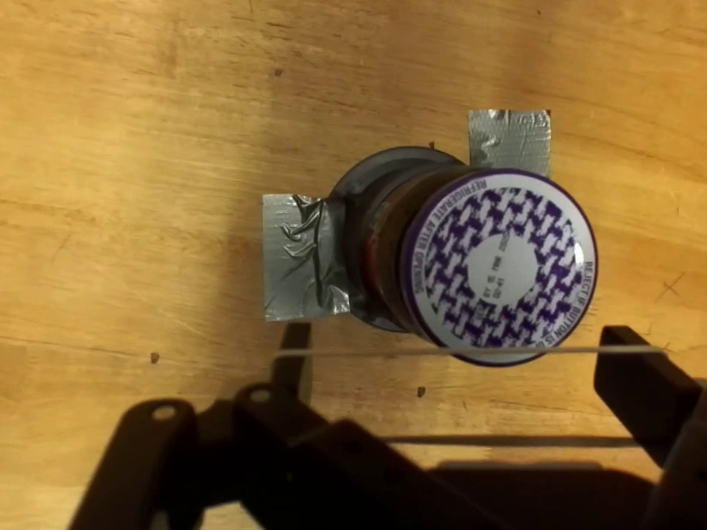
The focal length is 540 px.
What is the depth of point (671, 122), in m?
0.318
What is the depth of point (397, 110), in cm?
30.0
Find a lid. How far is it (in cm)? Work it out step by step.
Pixel: (497, 269)
Opposite edges: (401, 258), (596, 258)
Size in the image = 596 − 401 = 195 px
Real size ≈ 6.5 cm
Distance = focal length × real size ÷ size in the image = 540 × 6.5 ÷ 195 = 18.0 cm
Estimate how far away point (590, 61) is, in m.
0.308
